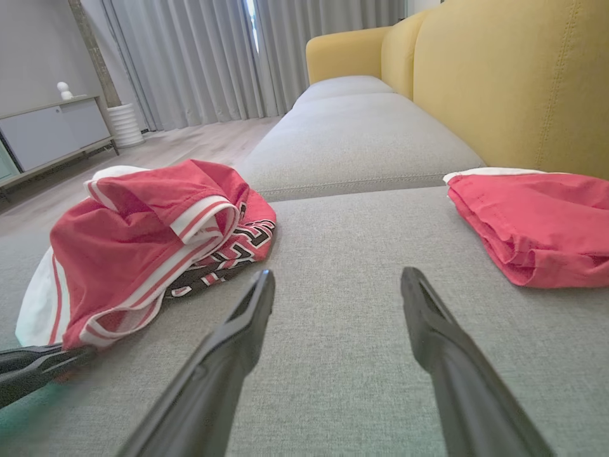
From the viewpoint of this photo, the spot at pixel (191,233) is 9.4 inches away.
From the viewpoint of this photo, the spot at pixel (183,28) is 132.9 inches away.
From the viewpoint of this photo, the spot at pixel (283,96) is 139.3 inches away.
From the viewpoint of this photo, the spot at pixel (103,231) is 9.1 inches away.
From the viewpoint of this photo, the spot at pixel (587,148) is 18.0 inches away.
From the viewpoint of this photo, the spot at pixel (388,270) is 9.8 inches away.
